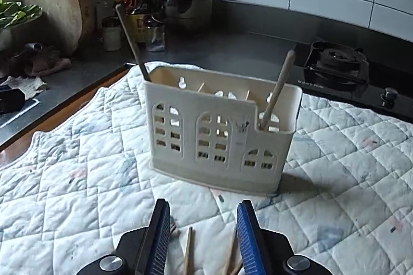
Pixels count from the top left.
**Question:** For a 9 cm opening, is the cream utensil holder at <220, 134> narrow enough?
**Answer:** no

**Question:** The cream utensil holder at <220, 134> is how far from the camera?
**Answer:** 36.2 cm

